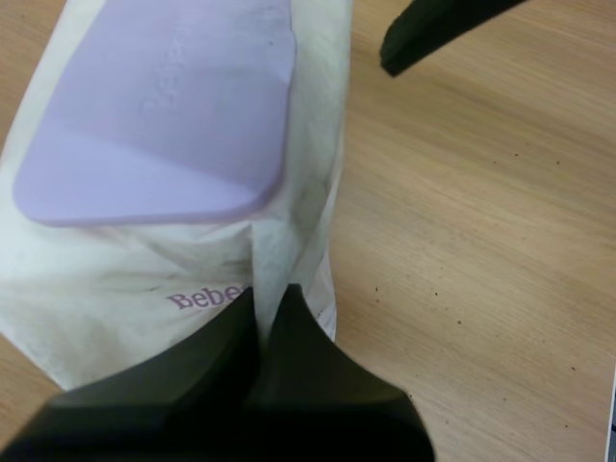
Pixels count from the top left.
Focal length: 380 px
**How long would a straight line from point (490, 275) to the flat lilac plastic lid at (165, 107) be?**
The distance is about 0.158 m.

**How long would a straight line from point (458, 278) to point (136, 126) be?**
The distance is about 0.149 m.

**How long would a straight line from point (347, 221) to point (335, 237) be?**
The distance is about 0.011 m.

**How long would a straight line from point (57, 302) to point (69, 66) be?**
The distance is about 0.076 m.

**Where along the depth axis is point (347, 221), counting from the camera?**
Estimated at 0.185 m.

